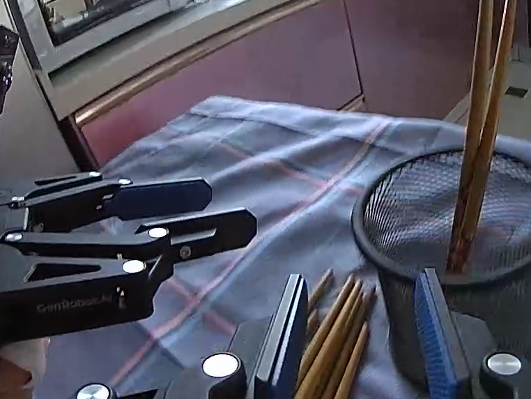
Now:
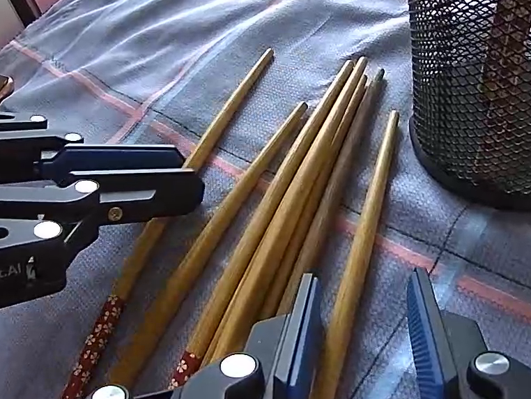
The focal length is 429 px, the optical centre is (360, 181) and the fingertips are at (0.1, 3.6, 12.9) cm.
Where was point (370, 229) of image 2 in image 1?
[344, 395]
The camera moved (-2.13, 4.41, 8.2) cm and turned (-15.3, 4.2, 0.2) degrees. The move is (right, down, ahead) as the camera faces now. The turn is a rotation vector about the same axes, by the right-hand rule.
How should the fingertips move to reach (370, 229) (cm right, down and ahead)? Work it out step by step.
Match in image 1: (344, 395)
Lens distortion: too large to triangulate
Depth ≈ 13.9 cm
Right of the camera = (x - centre x) · depth / focal length = (370 - 360) · 13.9 / 429 = 0.3 cm
Down from the camera = (y - centre y) · depth / focal length = (229 - 181) · 13.9 / 429 = 1.6 cm
Offset = (right, down, depth) - fingertips = (0.3, 1.6, 13.9) - (0.1, 3.6, 12.9) = (0.2, -2.0, 1.0) cm
Would closing now pinch that exact spot? maybe
